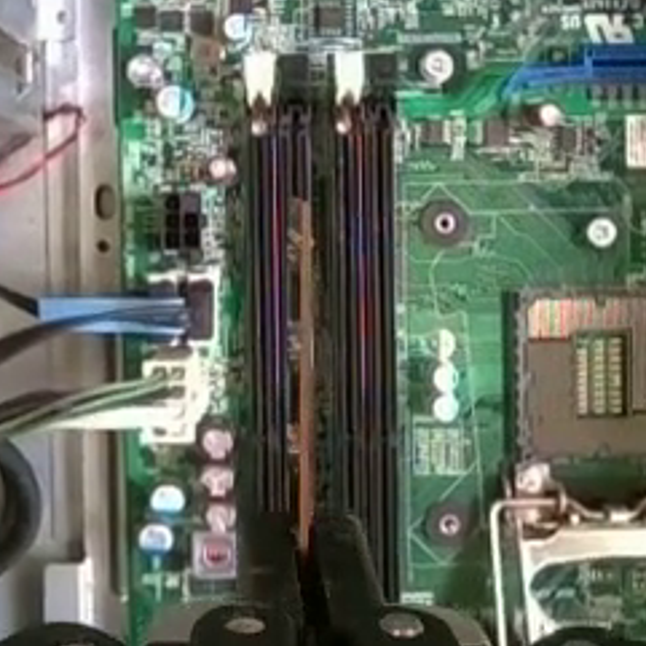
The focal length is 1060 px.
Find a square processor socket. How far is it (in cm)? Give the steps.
Pixel: (601, 357)
Edges: (601, 293), (601, 457)
Span in the image = 457 − 293 = 164 px
Physical span ≈ 4.0 cm
Distance from the camera = focal length × physical span / span in the image = 1060 × 4.0 / 164 = 25.9 cm
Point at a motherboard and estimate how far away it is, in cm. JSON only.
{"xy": [601, 111], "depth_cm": 26.3}
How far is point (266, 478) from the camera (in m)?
0.258
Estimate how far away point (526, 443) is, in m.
0.260
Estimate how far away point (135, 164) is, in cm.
26.1
